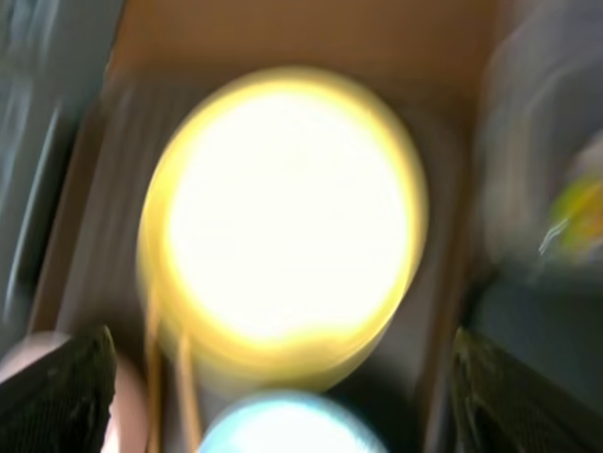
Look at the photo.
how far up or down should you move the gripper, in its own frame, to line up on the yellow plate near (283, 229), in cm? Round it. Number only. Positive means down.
7

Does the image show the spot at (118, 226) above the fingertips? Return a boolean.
True

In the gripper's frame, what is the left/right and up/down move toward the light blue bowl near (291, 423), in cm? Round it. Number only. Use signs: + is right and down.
[1, 13]

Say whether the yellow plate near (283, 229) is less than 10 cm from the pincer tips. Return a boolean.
False

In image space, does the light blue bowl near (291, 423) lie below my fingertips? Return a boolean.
True

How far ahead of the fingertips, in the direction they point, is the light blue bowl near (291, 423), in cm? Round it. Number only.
9

